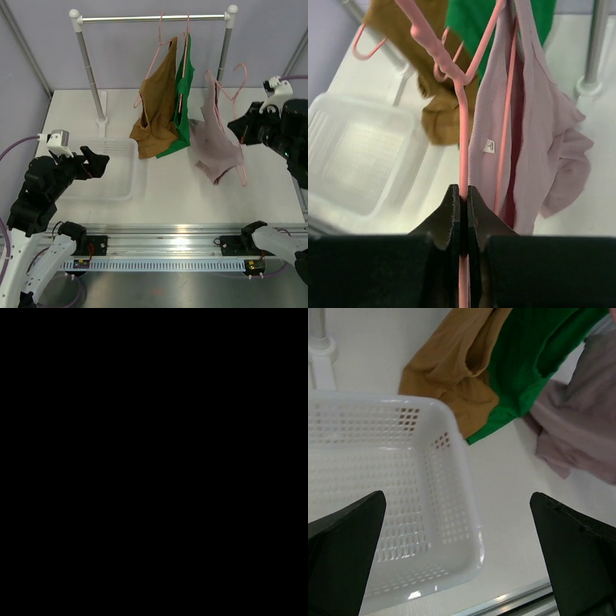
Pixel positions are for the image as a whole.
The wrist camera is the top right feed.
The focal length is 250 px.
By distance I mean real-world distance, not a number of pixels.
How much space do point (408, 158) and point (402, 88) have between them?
25.3cm

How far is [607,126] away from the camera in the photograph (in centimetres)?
52.9

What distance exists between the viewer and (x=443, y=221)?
0.292 feet

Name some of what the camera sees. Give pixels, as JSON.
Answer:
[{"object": "hanger", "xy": [464, 128]}]

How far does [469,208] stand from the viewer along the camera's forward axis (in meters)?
0.105

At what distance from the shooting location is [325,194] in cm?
61.0

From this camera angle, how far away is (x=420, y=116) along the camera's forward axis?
2.287ft

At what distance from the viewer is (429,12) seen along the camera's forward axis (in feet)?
1.350

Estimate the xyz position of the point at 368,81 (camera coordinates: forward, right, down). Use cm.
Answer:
(80.7, -29.8, -23.1)

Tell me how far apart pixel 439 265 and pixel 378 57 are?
0.898m

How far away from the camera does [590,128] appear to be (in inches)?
21.21

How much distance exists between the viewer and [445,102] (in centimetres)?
67.2

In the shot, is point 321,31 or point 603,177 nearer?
point 603,177

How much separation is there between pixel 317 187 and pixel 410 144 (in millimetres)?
313

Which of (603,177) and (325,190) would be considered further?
(325,190)

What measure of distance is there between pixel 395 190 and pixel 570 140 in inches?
15.71

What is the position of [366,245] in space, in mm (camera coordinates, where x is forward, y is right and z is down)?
(33, -13, 12)

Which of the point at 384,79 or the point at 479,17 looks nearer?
the point at 479,17
